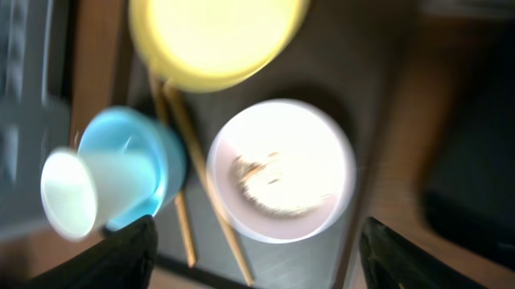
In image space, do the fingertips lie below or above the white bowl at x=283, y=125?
below
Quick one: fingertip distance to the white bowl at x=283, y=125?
16.0 centimeters
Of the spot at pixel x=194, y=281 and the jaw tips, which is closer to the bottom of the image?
the spot at pixel x=194, y=281
